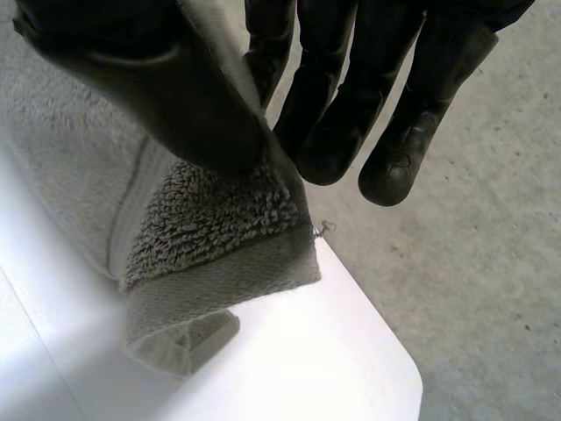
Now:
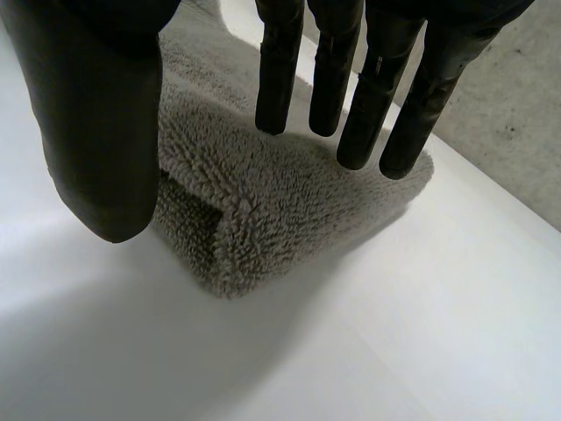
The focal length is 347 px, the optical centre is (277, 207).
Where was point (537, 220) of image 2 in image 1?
[324, 249]
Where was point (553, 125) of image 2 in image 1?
[345, 181]
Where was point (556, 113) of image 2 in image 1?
[347, 172]
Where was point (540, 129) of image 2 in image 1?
[337, 181]
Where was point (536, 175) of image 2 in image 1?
[331, 215]
